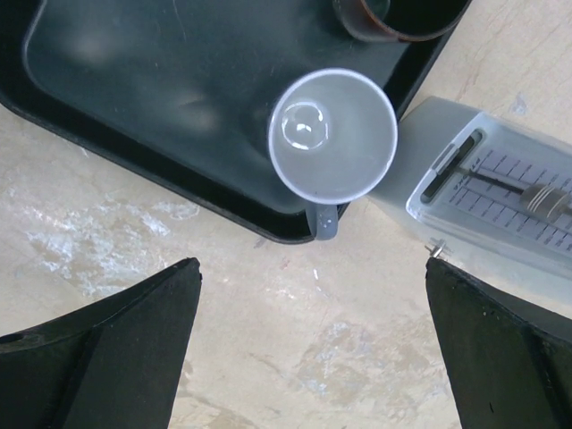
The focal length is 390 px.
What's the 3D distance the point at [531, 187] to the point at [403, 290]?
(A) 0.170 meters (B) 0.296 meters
A

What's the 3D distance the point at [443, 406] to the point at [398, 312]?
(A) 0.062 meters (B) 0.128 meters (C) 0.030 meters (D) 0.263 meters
B

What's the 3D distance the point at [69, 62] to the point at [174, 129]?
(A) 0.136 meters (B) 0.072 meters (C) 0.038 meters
B

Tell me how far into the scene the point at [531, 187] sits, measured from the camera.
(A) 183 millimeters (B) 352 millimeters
A

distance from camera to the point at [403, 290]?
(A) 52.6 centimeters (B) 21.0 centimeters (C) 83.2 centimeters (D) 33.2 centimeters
D

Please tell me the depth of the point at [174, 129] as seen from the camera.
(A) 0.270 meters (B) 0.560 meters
A

